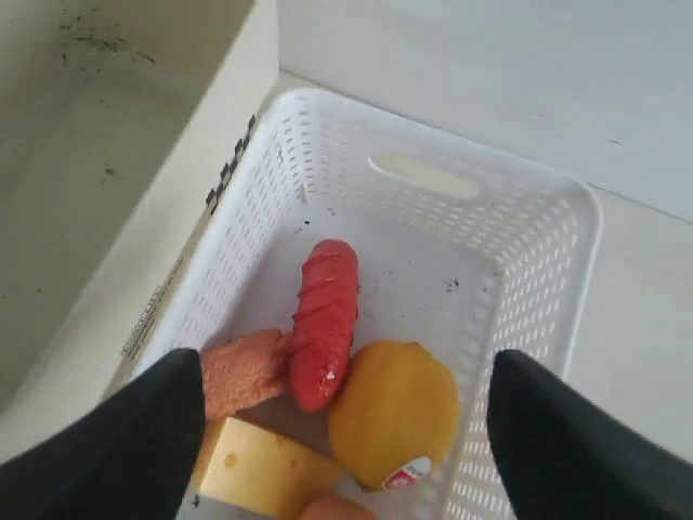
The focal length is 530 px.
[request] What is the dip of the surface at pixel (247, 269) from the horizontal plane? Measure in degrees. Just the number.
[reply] 86
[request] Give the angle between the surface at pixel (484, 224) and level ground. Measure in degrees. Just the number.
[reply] 85
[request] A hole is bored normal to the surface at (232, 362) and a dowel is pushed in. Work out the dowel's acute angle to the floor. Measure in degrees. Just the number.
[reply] 64
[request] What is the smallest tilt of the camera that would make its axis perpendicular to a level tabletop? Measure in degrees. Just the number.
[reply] 16
